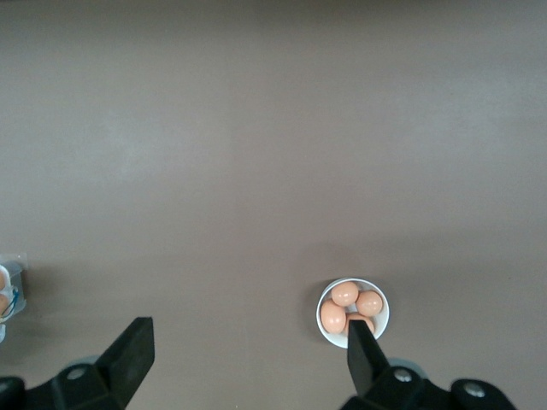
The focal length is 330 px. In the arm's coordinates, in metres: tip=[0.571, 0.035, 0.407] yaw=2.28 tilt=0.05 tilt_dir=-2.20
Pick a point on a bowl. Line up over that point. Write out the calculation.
Bowl: at (380, 319)
Going straight down, the gripper lands at: (270, 226)
Error right in the picture: about 0.181 m
Error up in the picture: about -0.156 m
Picture right, in the arm's axes = (cos(yaw), sin(yaw)) = (cos(2.28), sin(2.28)) = (-0.651, 0.759)
Picture up, in the arm's axes = (-sin(yaw), cos(yaw)) = (-0.759, -0.651)
Move = error right * picture right + error up * picture up = 0.181 * (-0.651, 0.759) + (-0.156) * (-0.759, -0.651) = (0.001, 0.239) m
New position = tip + move = (0.571, 0.035) + (0.001, 0.239) = (0.572, 0.274) m
Distance to move = sqrt(0.001^2 + 0.239^2) = 0.239 m
Already lined up (within 0.02 m)? 0.239 >= 0.02, so no
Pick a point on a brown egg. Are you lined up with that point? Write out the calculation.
Brown egg: at (333, 315)
Going straight down, the gripper lands at: (270, 226)
Error right in the picture: about 0.102 m
Error up in the picture: about -0.144 m
Picture right, in the arm's axes = (cos(yaw), sin(yaw)) = (cos(2.28), sin(2.28)) = (-0.651, 0.759)
Picture up, in the arm's axes = (-sin(yaw), cos(yaw)) = (-0.759, -0.651)
Move = error right * picture right + error up * picture up = 0.102 * (-0.651, 0.759) + (-0.144) * (-0.759, -0.651) = (0.043, 0.171) m
New position = tip + move = (0.571, 0.035) + (0.043, 0.171) = (0.614, 0.206) m
Distance to move = sqrt(0.043^2 + 0.171^2) = 0.176 m
Lined up (within 0.02 m)? 0.176 >= 0.02, so no
